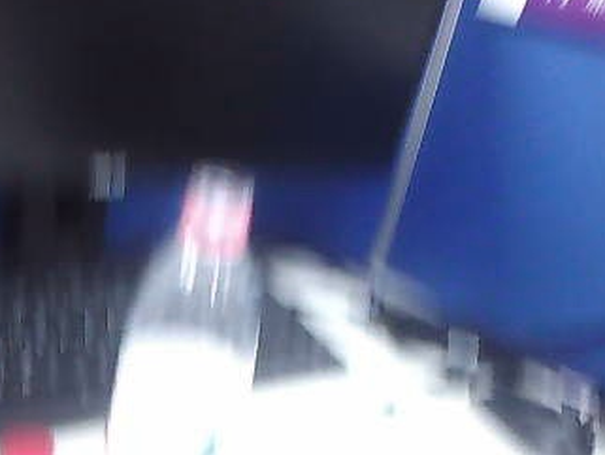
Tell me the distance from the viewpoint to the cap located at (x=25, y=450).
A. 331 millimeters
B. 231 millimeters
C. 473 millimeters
C.
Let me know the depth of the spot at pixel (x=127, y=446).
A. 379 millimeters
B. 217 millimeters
A.
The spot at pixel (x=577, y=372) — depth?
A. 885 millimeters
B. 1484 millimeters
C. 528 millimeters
A.
